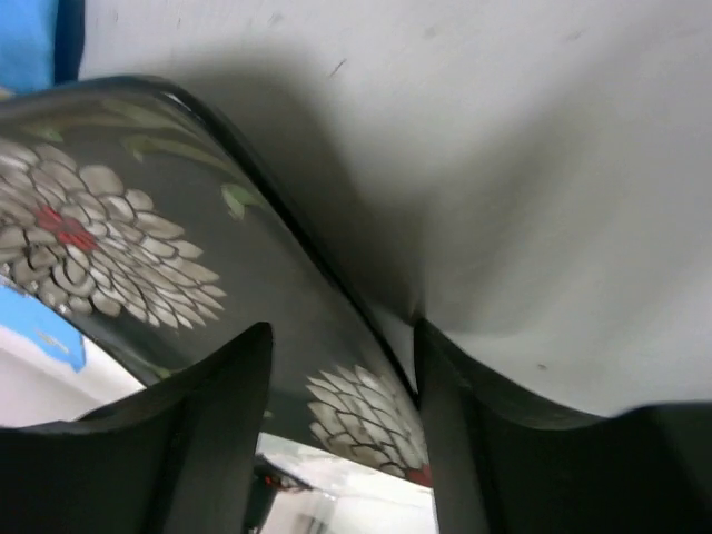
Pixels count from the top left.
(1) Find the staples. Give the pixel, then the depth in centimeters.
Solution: Staples not visible.
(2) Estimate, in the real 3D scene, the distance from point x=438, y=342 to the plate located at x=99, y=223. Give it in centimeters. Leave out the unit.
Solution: 11.9
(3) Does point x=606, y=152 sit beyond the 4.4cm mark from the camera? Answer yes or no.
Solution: Yes.
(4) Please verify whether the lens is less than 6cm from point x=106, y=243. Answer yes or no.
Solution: No.
